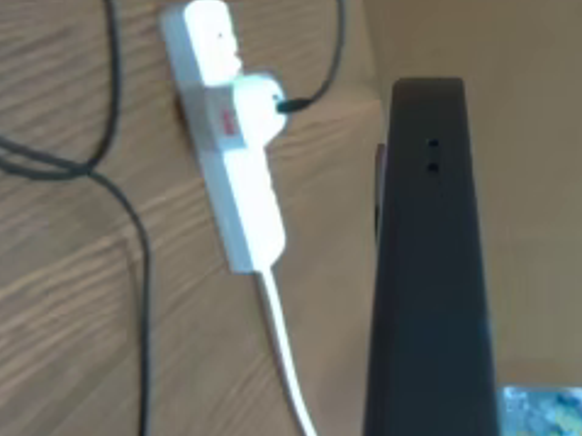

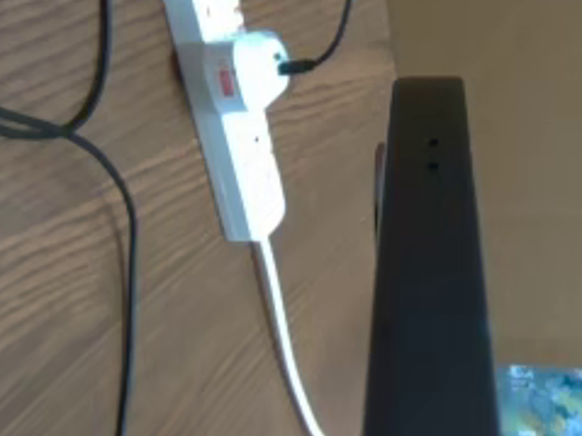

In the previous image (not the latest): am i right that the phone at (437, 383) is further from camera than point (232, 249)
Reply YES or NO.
NO.
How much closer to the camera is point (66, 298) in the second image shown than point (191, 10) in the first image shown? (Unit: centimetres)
10.8
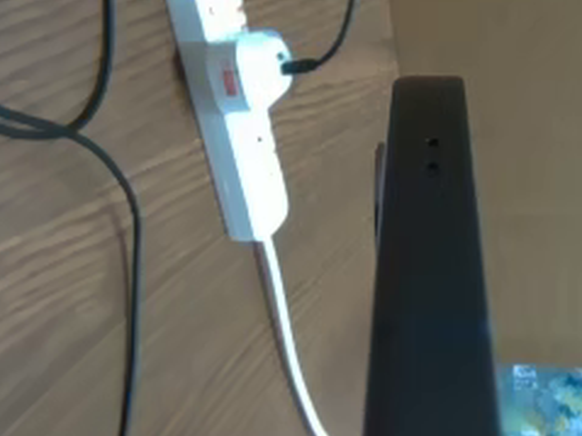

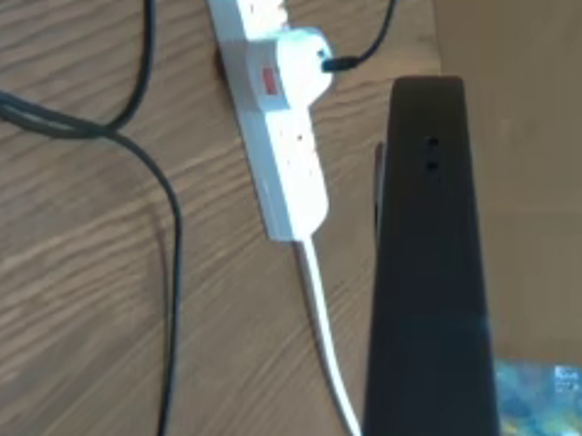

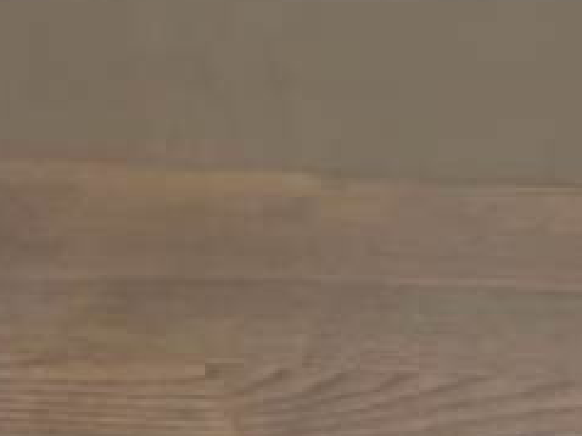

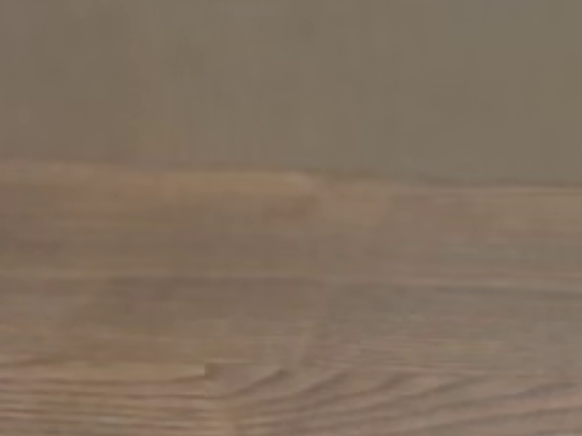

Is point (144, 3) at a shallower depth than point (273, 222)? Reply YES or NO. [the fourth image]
YES.
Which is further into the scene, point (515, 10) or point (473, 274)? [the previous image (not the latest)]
point (515, 10)
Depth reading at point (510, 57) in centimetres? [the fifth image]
57.7
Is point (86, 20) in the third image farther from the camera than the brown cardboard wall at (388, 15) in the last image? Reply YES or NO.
NO.
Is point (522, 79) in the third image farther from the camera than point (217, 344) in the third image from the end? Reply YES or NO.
YES.
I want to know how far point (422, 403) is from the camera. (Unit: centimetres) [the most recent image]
37.4
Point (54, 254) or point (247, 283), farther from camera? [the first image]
point (247, 283)
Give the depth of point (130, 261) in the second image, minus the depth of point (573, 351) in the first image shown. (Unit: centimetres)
-45.6
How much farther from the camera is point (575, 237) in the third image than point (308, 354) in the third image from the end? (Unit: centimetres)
24.9
